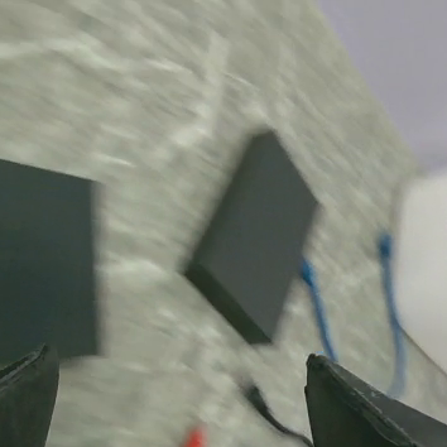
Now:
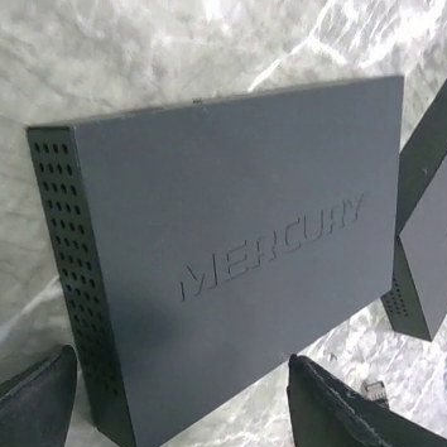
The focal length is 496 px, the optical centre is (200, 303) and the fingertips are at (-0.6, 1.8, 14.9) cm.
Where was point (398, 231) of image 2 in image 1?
[199, 264]
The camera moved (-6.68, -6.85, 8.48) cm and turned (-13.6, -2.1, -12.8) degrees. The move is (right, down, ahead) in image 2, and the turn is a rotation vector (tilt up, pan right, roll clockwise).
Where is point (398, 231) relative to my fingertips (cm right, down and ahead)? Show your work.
In image 1: (199, 264)
Lens distortion: small
With the camera's turn undone = (199, 264) rotated by (13.6, 2.1, 12.8) degrees = (240, 145)
Shift in x = 240 - 398 = -158 px
Pixels from centre = 240 - 200 = 40 px
Depth = (focal length * move right - pixels from centre * move ahead) / shift = (496 * (-6.68) - 40 * 8.48) / (-158) = (-3313.28 - 339.2) / (-158) = -3652.48 / (-158) = 23.1 cm
Right of the camera = (x - centre x) * depth / focal length = (398 - 200) * 23.1 / 496 = 9.2 cm
Down from the camera = (y - centre y) * depth / focal length = (231 - 303) * 23.1 / 496 = -3.4 cm
From the fingertips = (right, down, depth) - fingertips = (9.2, -3.4, 23.1) - (-0.6, 1.8, 14.9) = (9.8, -5.2, 8.2) cm
Would closing now pinch that exact spot? no
